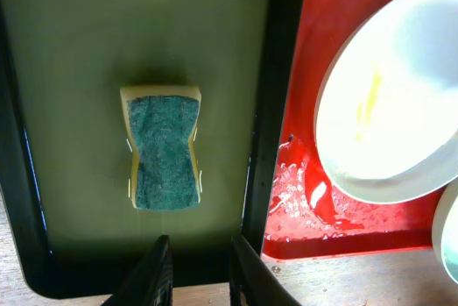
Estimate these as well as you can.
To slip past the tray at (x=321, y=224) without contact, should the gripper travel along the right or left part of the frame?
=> Left.
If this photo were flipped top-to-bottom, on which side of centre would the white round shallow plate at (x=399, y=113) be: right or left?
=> Right.
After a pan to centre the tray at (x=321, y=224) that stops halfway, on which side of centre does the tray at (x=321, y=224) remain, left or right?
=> Right.
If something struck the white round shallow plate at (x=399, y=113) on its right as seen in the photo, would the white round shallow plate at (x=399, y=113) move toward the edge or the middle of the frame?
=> The middle.
